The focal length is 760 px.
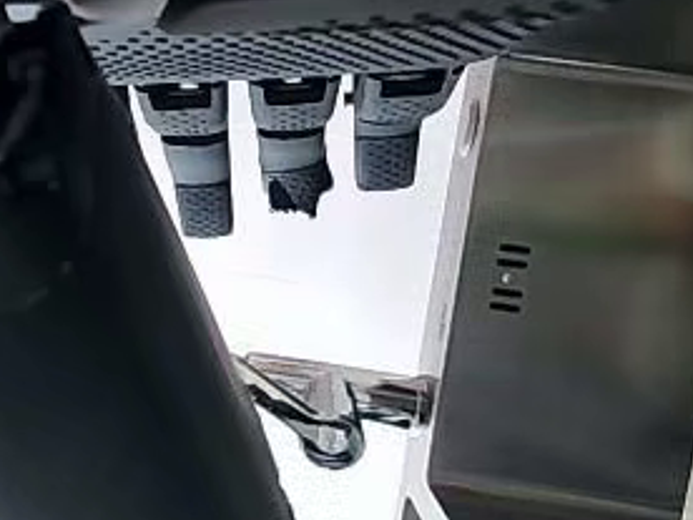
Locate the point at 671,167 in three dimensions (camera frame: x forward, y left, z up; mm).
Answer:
(488, -180, 53)

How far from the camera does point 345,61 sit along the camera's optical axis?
9.3 centimetres

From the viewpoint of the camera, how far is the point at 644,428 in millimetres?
497

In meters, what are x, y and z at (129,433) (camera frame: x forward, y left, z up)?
(0.059, 0.017, -0.014)

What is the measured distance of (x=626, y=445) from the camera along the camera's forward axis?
497mm

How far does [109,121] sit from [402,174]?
0.12 m

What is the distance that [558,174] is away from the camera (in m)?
0.49

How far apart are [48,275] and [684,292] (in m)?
0.49

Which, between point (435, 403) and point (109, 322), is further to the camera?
point (435, 403)

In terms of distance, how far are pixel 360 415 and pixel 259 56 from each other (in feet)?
1.48

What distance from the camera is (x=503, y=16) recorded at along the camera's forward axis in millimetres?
67

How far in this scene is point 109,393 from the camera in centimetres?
5.7

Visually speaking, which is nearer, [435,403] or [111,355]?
[111,355]

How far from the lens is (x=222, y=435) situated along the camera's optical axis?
65 millimetres

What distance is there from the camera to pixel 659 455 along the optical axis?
1.632 feet

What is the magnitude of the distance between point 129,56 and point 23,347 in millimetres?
40

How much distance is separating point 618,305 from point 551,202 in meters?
0.07

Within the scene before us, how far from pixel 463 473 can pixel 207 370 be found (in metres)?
0.46

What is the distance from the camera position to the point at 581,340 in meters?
0.49

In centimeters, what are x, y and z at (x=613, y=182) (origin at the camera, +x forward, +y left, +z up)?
(48.8, -15.0, 4.5)
